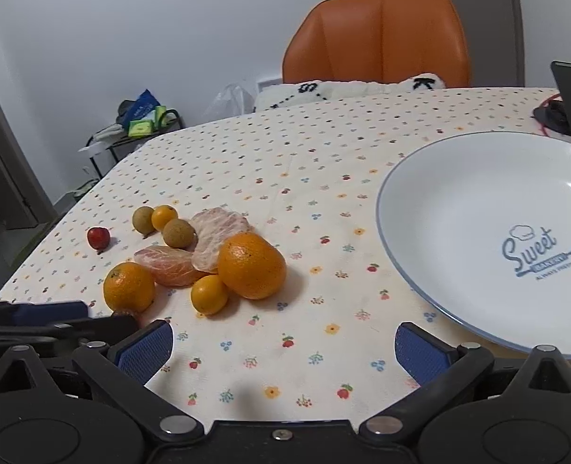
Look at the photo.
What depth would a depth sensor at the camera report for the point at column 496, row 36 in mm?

1254

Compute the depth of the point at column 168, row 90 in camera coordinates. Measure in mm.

1809

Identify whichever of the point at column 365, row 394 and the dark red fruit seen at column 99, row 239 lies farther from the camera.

dark red fruit seen at column 99, row 239

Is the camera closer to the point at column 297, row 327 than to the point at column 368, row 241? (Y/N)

Y

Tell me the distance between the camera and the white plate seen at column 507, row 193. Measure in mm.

224

